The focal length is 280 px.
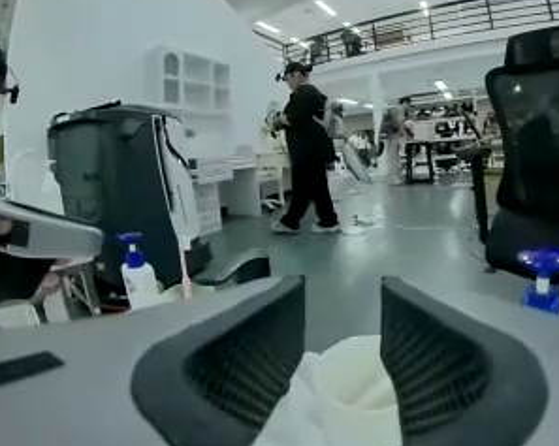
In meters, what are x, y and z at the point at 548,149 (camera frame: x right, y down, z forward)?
(0.917, -0.194, 0.683)

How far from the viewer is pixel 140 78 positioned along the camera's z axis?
8.162 ft

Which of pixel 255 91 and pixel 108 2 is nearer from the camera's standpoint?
pixel 108 2

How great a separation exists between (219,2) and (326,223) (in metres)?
3.10

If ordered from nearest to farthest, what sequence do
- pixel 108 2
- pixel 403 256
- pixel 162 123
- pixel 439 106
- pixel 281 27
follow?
pixel 162 123
pixel 403 256
pixel 108 2
pixel 439 106
pixel 281 27

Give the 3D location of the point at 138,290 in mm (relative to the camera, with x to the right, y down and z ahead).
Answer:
(-229, 116, 471)

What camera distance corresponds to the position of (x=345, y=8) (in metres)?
5.64

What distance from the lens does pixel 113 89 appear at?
2313mm

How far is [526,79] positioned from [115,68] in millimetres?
3073

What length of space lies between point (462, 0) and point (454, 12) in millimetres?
320

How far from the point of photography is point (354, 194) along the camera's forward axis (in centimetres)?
392.4

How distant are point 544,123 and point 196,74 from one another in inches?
119.82

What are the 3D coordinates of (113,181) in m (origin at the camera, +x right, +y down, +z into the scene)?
(-0.833, -0.167, 1.378)

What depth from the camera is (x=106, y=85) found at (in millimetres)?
2249

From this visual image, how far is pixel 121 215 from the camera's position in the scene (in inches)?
56.73

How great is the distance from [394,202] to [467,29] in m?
4.14

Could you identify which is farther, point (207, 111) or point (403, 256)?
point (207, 111)

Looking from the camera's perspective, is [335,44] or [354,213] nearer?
[354,213]

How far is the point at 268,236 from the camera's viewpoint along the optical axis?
2604mm

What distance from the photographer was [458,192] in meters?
3.14

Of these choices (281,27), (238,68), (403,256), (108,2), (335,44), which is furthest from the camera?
(281,27)

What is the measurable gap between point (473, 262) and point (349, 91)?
17.989 ft

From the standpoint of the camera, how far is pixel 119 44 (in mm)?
2248
